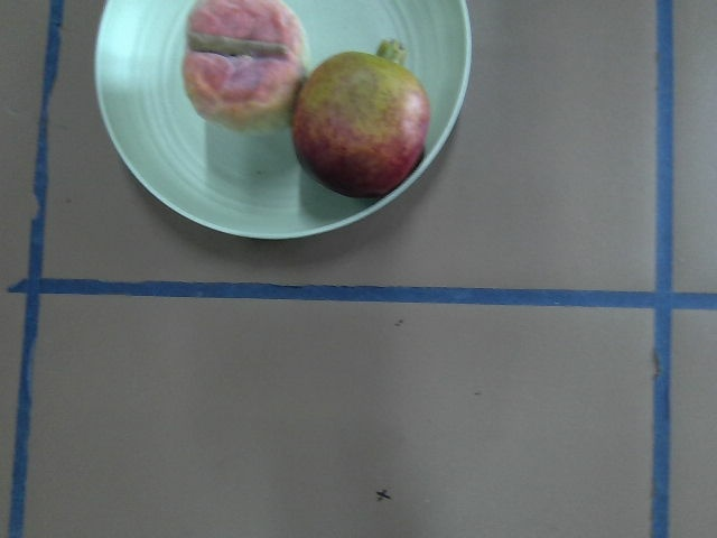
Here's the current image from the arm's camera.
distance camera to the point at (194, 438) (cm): 33.5
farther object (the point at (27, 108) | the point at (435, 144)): point at (27, 108)
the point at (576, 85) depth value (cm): 32.8
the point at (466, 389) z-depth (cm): 32.5
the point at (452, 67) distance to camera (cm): 31.3
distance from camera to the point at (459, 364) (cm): 32.6
